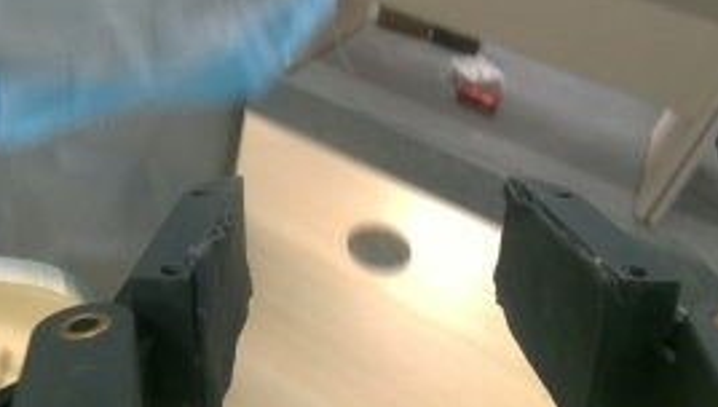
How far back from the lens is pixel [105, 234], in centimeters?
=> 27.8
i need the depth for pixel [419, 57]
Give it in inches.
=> 82.0
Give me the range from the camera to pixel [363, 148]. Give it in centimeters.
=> 161.6
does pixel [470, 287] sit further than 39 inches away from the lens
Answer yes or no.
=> No.
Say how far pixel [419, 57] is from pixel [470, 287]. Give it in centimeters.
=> 176.1
